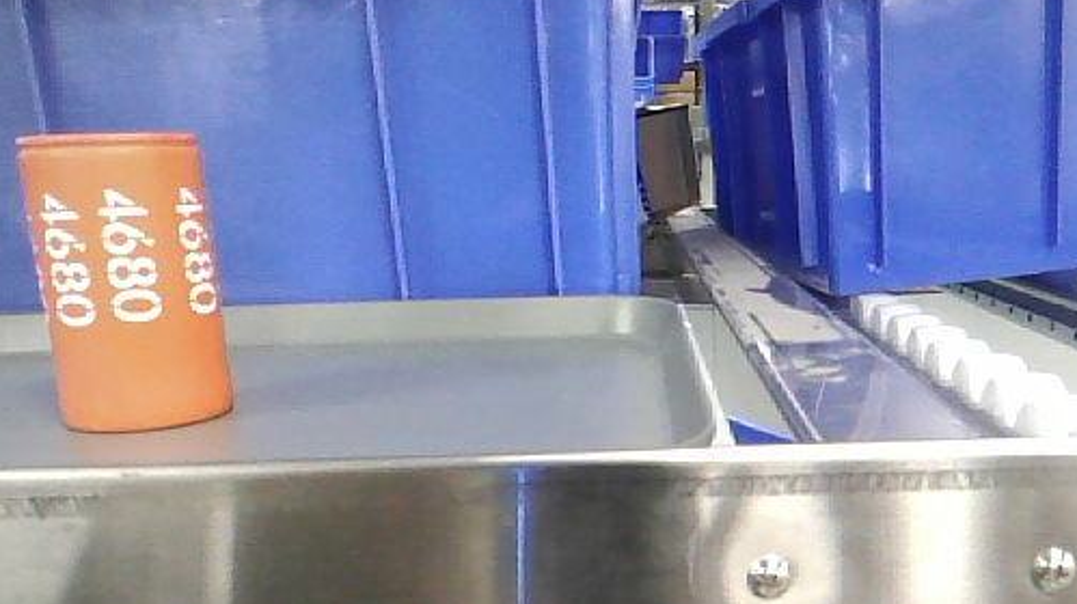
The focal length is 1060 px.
I'm wondering how far the shelf tray is from the blue bin.
Answer: Roughly 39.3 cm in a straight line.
Give an estimate of the overall length of the capacitor.
Answer: My estimate is 8.2 cm.
Out of the shelf tray and the capacitor, which is closer in?
Answer: The closer one is the capacitor.
Hey, which is nearer the camera, the roller track or the blue bin?
Answer: I'd say the roller track.
